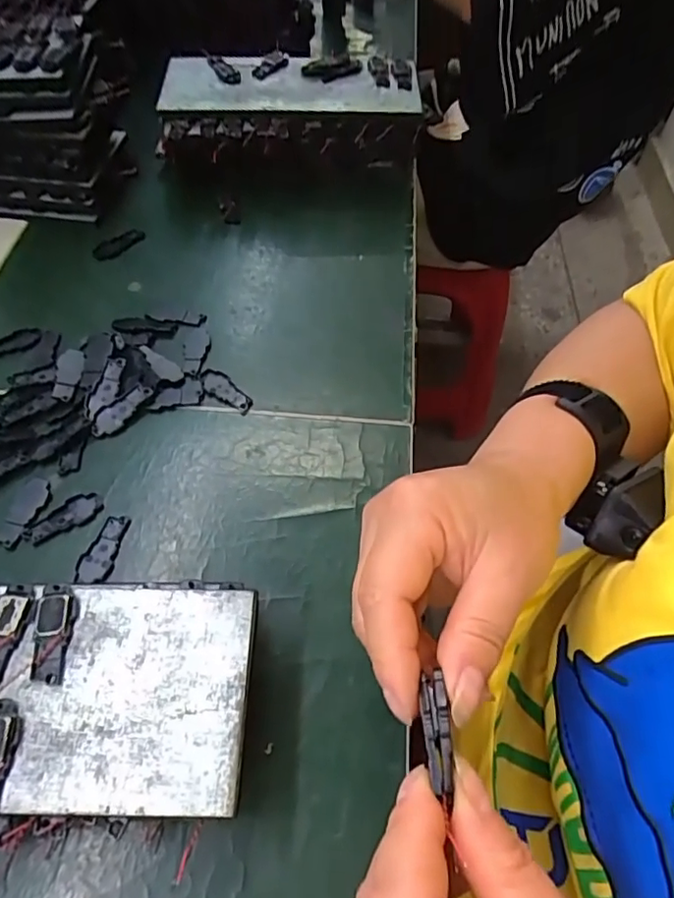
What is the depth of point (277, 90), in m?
0.434
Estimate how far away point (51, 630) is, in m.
0.223
